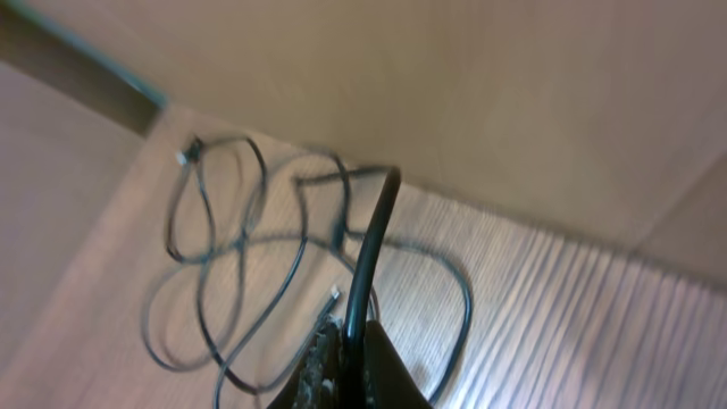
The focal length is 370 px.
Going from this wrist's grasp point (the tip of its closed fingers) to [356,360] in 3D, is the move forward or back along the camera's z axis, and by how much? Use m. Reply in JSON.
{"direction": "back", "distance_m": 0.021}

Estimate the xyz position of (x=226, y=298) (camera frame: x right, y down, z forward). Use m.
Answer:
(-0.142, 0.101, 0.390)

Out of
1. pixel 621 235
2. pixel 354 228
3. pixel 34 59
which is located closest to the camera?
pixel 621 235

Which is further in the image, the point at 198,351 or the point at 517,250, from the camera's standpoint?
the point at 198,351

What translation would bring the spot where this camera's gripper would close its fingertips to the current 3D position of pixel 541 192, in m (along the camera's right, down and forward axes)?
(0.114, -0.041, 0.136)

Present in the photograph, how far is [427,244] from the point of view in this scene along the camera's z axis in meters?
0.318

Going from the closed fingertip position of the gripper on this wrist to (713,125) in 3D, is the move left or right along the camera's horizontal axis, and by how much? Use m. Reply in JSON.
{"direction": "right", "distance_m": 0.116}

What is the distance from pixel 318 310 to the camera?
1.114 ft

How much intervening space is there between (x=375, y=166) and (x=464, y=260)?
0.386 ft

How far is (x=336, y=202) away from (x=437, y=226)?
10.7cm

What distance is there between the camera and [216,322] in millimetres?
385

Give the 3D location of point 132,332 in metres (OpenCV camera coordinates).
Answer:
(-0.270, 0.153, 0.432)

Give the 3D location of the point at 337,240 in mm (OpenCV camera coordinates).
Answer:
(-21, 36, 357)

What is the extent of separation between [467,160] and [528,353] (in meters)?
0.145

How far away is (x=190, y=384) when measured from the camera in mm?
370

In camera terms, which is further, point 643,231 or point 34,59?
point 34,59

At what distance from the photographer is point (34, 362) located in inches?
19.34

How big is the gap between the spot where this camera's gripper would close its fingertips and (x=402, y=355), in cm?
22.1

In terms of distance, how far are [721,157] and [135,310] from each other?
0.529 metres

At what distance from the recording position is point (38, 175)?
0.471 m

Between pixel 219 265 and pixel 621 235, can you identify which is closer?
pixel 621 235

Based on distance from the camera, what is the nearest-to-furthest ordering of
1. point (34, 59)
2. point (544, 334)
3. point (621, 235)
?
point (621, 235) → point (544, 334) → point (34, 59)

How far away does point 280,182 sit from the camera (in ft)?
1.362

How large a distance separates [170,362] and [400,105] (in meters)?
0.368

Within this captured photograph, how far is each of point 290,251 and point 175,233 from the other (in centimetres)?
18.2

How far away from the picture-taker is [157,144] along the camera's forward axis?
1.797ft

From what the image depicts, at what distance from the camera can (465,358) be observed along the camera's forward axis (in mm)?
275
